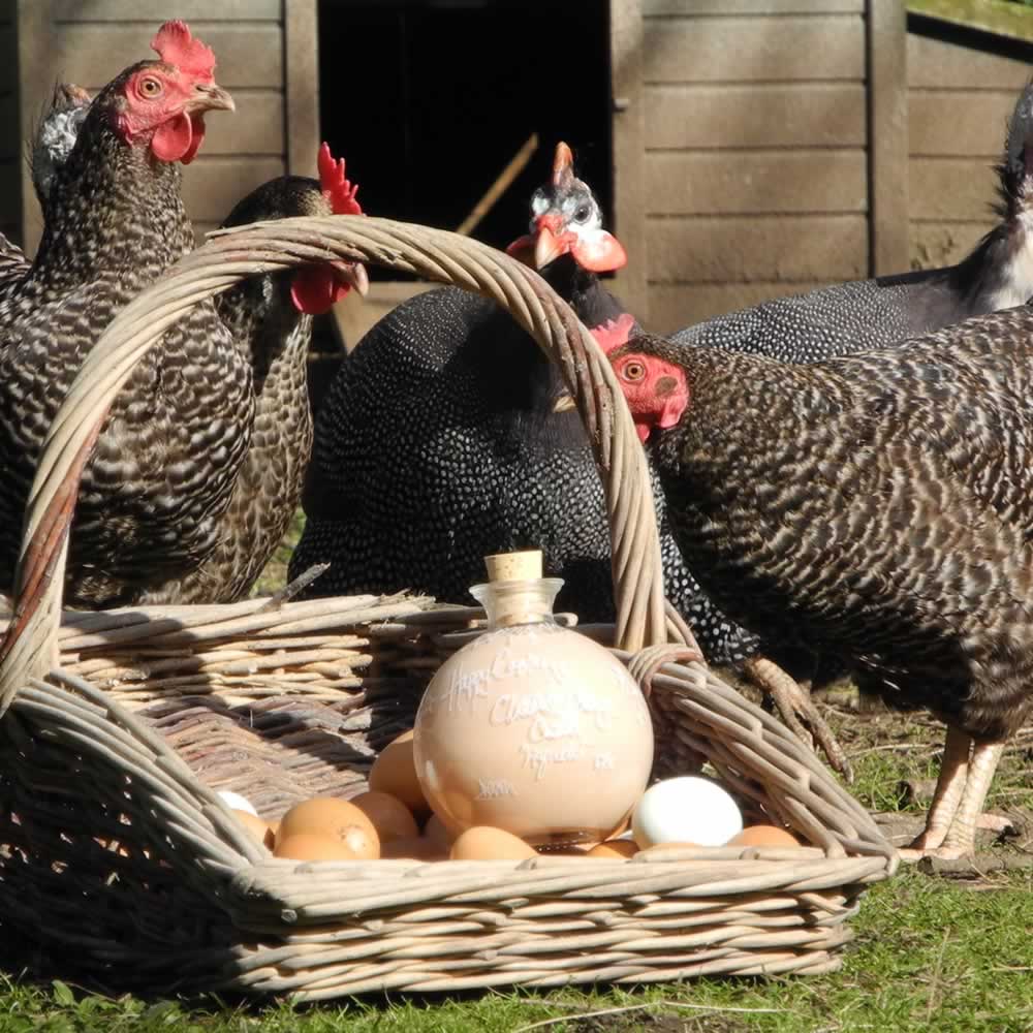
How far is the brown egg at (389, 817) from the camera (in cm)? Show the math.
Opposite edges: (370, 791), (408, 843)
Real size ≈ 9.7 cm
Apparent size = √((408 - 370)² + (843 - 791)²) = 64 px
Focal length ≈ 3340 px
Distance = focal length × real size / apparent size = 3340 × 9.7 / 64 = 506.2 cm
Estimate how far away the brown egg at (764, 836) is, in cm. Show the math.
Opposite edges: (728, 844), (801, 844)
Real size ≈ 9.9 cm
Apparent size = 801 - 728 = 73 px
Distance = focal length × real size / apparent size = 3340 × 9.9 / 73 = 453.0 cm
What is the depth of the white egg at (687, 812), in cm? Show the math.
Opposite edges: (631, 816), (741, 814)
Real size ≈ 15.7 cm
Apparent size = √((741 - 631)² + (816 - 814)²) = 110 px
Distance = focal length × real size / apparent size = 3340 × 15.7 / 110 = 476.7 cm
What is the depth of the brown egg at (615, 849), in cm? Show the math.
Opposite edges: (590, 849), (638, 851)
Real size ≈ 7.0 cm
Apparent size = √((638 - 590)² + (851 - 849)²) = 48 px
Distance = focal length × real size / apparent size = 3340 × 7.0 / 48 = 487.1 cm
